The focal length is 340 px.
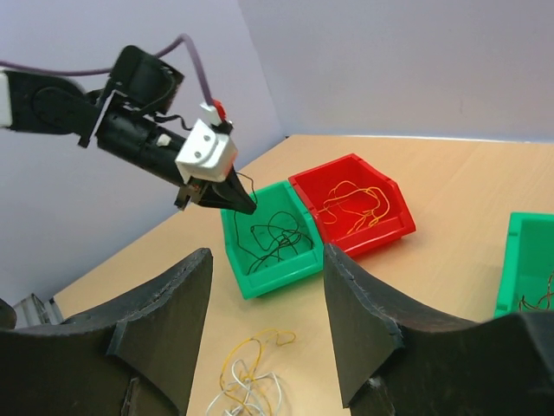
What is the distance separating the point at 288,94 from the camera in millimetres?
917

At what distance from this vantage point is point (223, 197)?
0.424 meters

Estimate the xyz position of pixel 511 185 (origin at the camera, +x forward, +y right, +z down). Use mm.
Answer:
(494, 339, -37)

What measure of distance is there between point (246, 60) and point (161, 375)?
0.911 metres

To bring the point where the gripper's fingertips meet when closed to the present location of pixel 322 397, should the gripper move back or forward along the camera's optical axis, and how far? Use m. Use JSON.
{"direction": "forward", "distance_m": 0.175}

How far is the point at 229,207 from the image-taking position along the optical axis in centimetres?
46.7

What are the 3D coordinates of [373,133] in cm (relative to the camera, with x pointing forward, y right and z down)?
(80.3, 22.3, -18.0)

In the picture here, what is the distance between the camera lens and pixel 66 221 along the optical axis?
2.248 feet

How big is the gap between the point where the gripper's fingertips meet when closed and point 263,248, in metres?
0.400

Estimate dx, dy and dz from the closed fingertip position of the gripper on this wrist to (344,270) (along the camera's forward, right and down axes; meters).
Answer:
(-0.039, 0.027, 0.000)

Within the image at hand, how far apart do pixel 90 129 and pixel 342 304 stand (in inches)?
14.04

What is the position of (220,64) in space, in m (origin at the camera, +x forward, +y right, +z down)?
(0.840, -0.144, -0.359)

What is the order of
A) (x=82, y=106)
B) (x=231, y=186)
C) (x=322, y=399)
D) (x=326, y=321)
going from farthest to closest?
(x=231, y=186)
(x=326, y=321)
(x=82, y=106)
(x=322, y=399)

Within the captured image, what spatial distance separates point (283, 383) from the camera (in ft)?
1.145

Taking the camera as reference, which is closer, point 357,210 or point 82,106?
point 82,106

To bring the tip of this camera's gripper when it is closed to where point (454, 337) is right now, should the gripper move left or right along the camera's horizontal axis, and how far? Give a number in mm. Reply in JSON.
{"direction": "right", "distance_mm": 27}

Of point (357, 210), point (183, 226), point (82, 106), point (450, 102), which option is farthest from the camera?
point (183, 226)

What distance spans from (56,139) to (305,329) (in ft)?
1.931

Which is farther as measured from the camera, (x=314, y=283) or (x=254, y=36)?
(x=254, y=36)

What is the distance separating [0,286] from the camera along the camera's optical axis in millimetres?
635

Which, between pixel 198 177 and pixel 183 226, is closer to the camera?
pixel 198 177

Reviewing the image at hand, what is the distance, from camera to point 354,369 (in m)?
0.090

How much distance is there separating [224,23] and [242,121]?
237mm

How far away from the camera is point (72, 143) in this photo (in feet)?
2.182

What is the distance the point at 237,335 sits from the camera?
0.422 m

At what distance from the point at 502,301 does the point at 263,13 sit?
80.3cm

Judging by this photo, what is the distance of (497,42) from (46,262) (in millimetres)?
899
